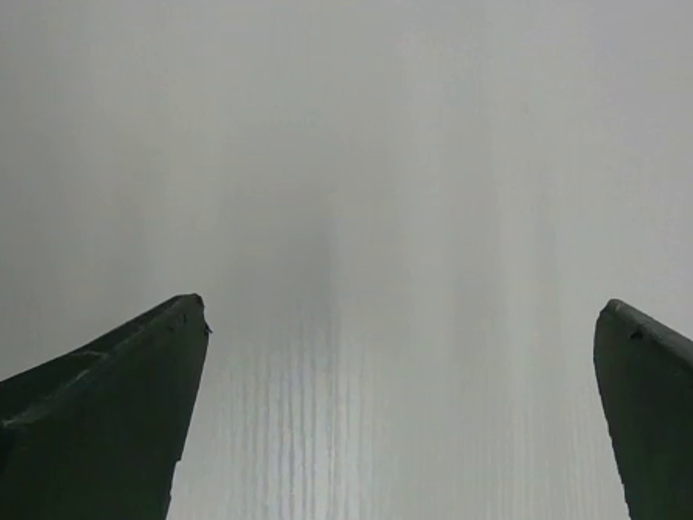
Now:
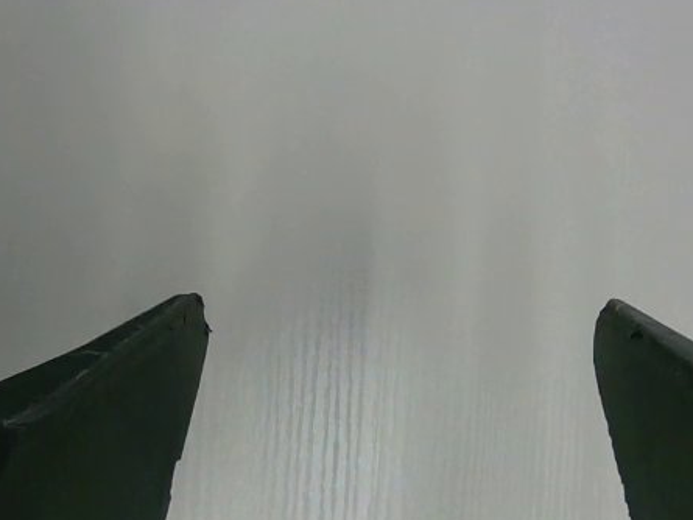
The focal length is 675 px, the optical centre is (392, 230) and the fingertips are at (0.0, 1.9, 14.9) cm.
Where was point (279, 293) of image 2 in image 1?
[235, 307]
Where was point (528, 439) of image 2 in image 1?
[485, 440]
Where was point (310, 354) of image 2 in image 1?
[262, 366]
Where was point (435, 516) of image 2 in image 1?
[393, 518]
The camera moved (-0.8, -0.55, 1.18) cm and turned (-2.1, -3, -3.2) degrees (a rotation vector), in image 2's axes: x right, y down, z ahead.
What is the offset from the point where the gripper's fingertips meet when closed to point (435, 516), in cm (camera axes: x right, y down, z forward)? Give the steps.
In image 1: (393, 518)
Lens distortion: small
Without the rotation = (393, 518) rotated by (2.1, 3, 3.2) degrees = (413, 490)
Disparity in y = 490 - 516 = -26 px
Pixels from centre = 490 - 230 = 260 px
Depth = (focal length · move down - pixels from centre · move ahead) / disparity = (675 · (-0.55) - 260 · 1.18) / (-26) = (-371.25 - 306.8) / (-26) = -678.05 / (-26) = 26.1 cm
Right of the camera = (x - centre x) · depth / focal length = (435 - 392) · 26.1 / 675 = 1.7 cm
Down from the camera = (y - centre y) · depth / focal length = (516 - 230) · 26.1 / 675 = 11.1 cm
From the fingertips = (right, down, depth) - fingertips = (1.7, 11.1, 26.1) - (0.0, 1.9, 14.9) = (1.7, 9.2, 11.2) cm
Would the fingertips close on that exact spot? no
